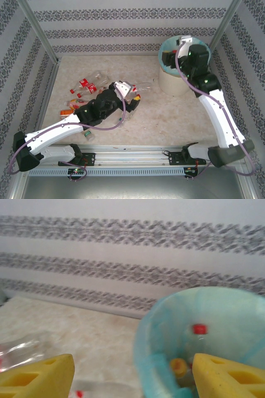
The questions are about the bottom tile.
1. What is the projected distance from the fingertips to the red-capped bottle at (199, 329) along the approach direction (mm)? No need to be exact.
roughly 227 millimetres
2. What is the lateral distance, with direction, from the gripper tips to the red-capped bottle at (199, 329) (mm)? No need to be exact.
149 millimetres right
